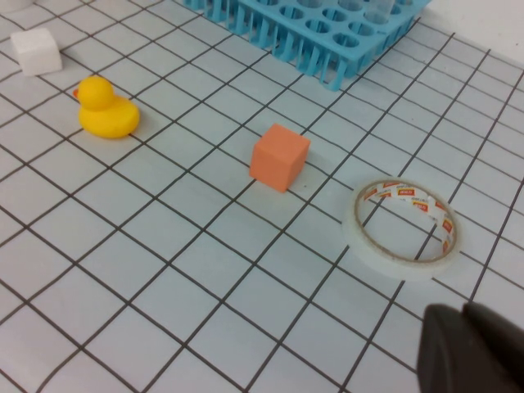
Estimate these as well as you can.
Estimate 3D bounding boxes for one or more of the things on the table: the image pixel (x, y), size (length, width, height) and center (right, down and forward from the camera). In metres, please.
white tape roll: [372, 254]; [0.093, 0.092, 0.019]; [0.114, 0.026, 0.409] m
orange cube: [279, 155]; [0.040, 0.035, 0.039]; [0.015, -0.029, 0.420] m
yellow rubber duck: [102, 113]; [0.050, 0.028, 0.046]; [-0.131, -0.071, 0.419] m

